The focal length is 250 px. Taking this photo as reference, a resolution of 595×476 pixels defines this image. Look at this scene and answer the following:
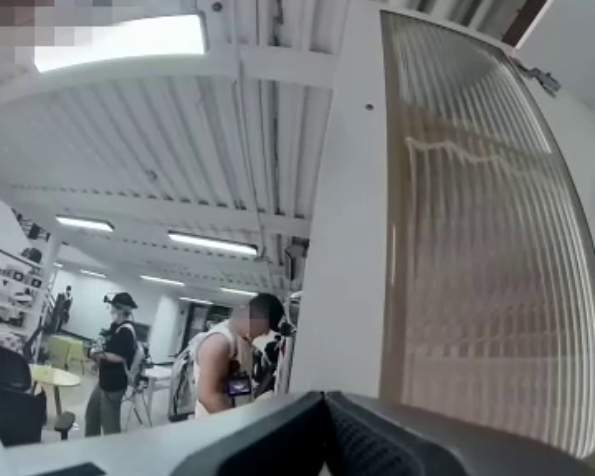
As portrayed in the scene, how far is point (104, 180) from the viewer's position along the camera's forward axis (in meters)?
2.896

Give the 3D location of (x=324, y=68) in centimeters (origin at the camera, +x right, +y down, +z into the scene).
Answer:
(13.7, -97.7, 131.6)

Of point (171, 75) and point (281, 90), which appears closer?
point (171, 75)

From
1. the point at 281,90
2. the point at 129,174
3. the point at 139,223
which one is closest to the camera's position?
the point at 281,90

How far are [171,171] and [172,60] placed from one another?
1509 millimetres

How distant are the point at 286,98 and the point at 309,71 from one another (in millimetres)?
393

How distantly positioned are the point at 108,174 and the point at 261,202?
1.972 meters

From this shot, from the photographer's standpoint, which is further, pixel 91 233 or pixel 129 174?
pixel 91 233

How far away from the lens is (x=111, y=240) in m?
4.046

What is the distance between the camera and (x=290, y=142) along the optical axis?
2.070 metres

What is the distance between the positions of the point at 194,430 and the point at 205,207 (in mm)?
3318

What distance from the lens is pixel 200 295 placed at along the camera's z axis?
171.01 inches

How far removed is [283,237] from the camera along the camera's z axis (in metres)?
3.531

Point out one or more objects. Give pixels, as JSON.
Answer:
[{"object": "door", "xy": [485, 232]}]

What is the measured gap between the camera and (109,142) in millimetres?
2240

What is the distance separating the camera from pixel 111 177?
9.209 feet

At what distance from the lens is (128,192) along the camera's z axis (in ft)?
10.143

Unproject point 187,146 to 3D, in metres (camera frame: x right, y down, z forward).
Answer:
(-1.018, -0.858, 2.223)
